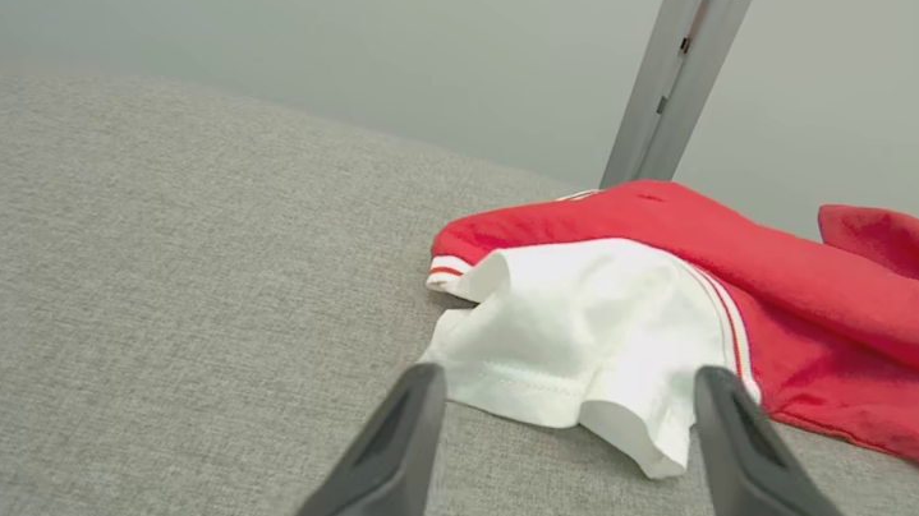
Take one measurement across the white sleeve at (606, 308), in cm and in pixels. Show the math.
Physical span ≈ 6.8 cm
Edge pixels: (560, 428), (632, 241)
Span in the image = √((632 - 560)² + (428 - 241)²) = 200 px
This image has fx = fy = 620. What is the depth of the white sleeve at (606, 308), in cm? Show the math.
Distance = focal length × physical span / span in the image = 620 × 6.8 / 200 = 21.1 cm
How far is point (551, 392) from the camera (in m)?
0.21
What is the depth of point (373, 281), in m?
0.25
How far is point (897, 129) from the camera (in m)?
0.67
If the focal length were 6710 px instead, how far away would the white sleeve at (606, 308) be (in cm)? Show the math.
Distance = focal length × physical span / span in the image = 6710 × 6.8 / 200 = 228.1 cm
